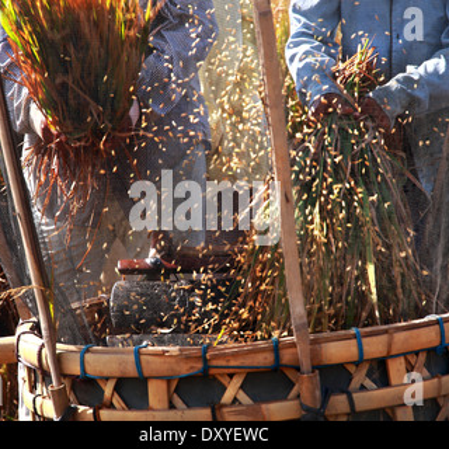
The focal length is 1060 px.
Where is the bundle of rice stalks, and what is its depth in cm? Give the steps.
Position in the image: (340, 228)
Edge pixels: (312, 329), (371, 48)
Span in the image = √((371 - 312)² + (329 - 48)²) = 287 px
True span ≈ 76.2 cm
Depth = focal length · true span / span in the image = 1060 · 76.2 / 287 = 281.4 cm
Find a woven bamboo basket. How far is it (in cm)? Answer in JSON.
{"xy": [277, 373], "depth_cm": 253.2}
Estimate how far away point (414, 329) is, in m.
2.555
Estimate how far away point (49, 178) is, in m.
2.874
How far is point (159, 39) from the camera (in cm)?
274.8
